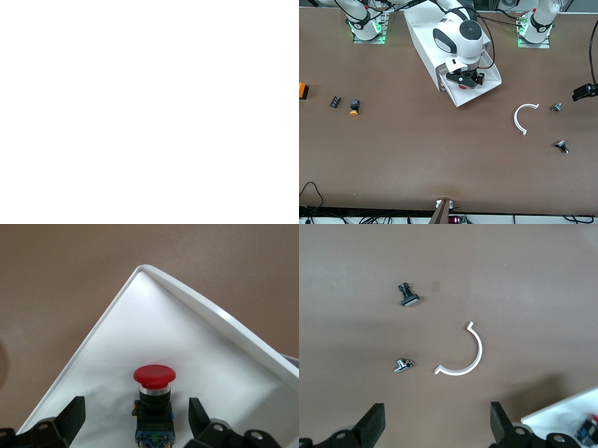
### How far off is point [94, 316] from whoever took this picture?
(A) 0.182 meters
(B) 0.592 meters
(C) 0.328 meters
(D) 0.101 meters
C

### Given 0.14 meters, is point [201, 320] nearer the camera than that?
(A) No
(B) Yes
A

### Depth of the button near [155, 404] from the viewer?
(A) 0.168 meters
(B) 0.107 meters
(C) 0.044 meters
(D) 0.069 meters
A

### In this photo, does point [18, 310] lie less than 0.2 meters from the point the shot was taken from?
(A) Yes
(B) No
B

